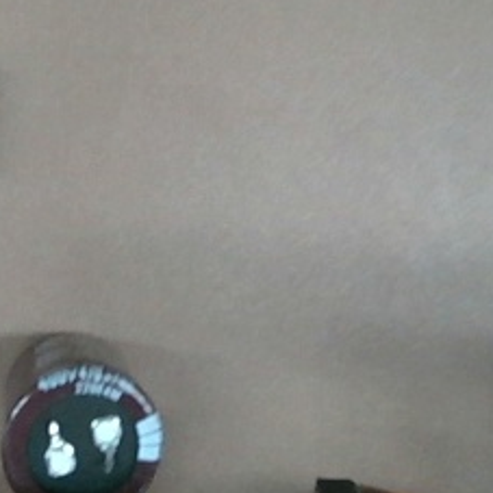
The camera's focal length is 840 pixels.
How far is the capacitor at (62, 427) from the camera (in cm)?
15.6
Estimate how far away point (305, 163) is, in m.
0.21
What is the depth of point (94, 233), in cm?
19.9
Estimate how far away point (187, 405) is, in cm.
20.4
